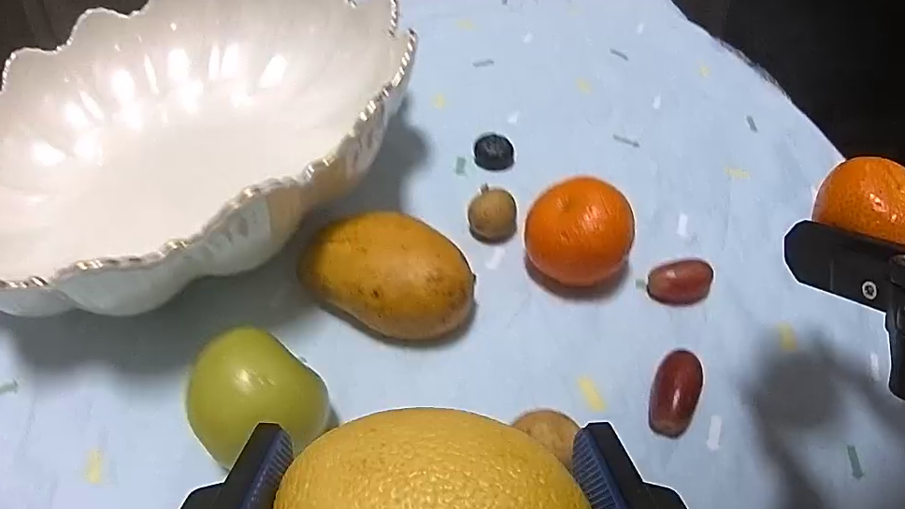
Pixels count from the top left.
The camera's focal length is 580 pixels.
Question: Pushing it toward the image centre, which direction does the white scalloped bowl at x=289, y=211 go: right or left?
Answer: right

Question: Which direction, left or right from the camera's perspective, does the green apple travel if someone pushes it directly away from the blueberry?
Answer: left

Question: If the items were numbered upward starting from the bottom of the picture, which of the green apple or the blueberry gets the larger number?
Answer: the blueberry

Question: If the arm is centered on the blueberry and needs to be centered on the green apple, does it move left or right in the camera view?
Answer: left

